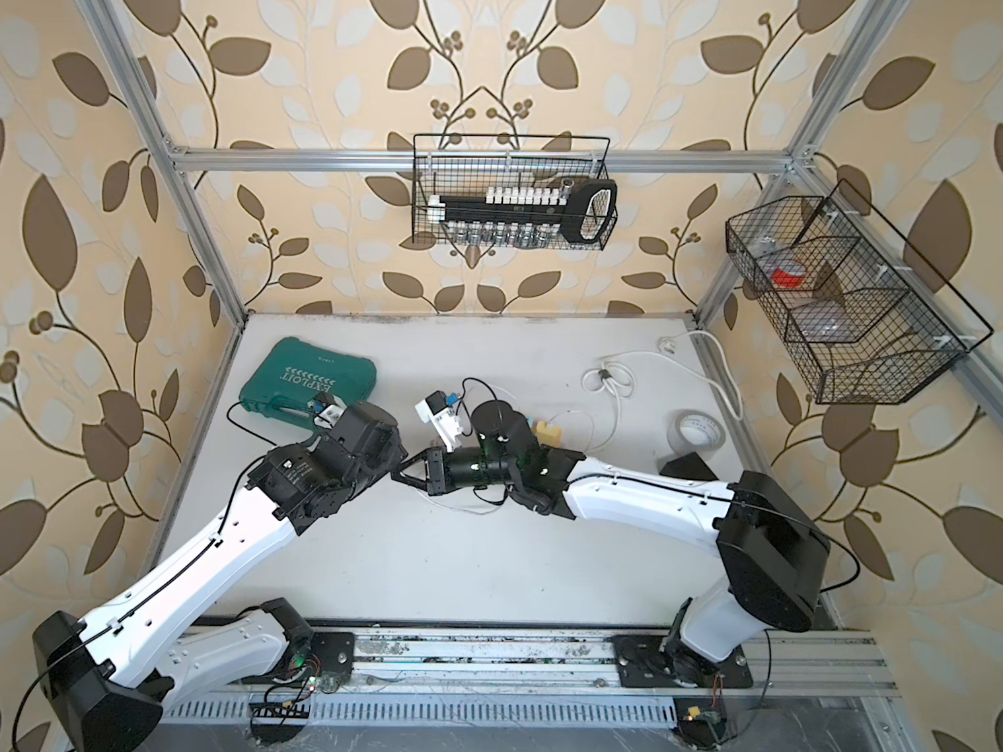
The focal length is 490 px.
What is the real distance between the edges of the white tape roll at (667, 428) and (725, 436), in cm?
11.4
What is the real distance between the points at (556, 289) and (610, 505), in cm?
73.8
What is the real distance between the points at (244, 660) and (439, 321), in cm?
82.9
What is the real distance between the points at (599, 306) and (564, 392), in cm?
29.2
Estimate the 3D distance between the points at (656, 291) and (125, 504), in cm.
121.7
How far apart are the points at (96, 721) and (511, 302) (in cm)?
106.3
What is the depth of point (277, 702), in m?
0.74
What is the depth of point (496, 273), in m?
1.17
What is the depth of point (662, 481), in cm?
52.5
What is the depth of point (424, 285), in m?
1.19
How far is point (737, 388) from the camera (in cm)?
113.1
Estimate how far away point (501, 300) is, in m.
1.23
